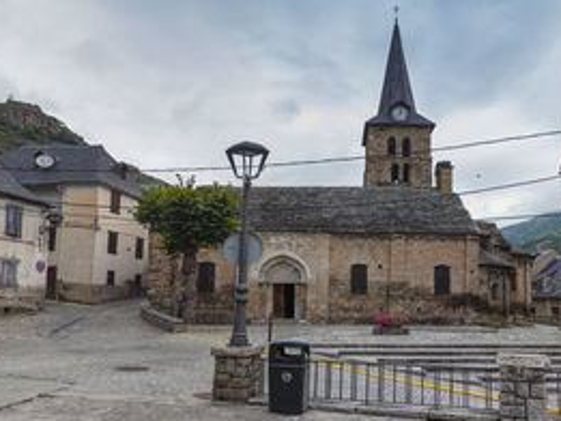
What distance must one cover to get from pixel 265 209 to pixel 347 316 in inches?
238

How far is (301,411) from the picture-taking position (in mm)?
8965

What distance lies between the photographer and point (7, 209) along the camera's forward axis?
1108 inches

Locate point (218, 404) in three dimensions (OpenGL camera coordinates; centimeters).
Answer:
(-75, -265, -951)

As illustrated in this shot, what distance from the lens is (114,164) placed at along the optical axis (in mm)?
38470

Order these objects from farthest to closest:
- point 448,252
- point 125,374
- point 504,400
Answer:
point 448,252 > point 125,374 > point 504,400

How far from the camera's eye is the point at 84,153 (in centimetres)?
3688

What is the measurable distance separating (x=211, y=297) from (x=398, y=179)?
15.2m

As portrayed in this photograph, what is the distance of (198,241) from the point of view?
24.4 meters

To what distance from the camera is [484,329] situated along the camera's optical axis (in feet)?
80.2

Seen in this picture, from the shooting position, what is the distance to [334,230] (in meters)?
28.0

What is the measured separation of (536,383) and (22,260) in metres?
24.5

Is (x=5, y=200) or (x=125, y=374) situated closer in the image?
(x=125, y=374)

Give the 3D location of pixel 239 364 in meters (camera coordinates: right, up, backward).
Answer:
(-0.47, -2.13, -9.58)

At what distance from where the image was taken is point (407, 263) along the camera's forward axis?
27.2 meters

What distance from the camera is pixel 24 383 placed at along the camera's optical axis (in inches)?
448

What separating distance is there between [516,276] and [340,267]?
814cm

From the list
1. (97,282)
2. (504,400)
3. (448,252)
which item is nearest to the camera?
(504,400)

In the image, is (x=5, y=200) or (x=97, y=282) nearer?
(x=5, y=200)

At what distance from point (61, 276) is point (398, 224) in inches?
662

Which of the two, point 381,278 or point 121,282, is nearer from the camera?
point 381,278

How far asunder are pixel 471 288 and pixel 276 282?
8.19 meters

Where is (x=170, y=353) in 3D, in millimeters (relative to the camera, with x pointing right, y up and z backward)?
(-2406, -3363, -16625)
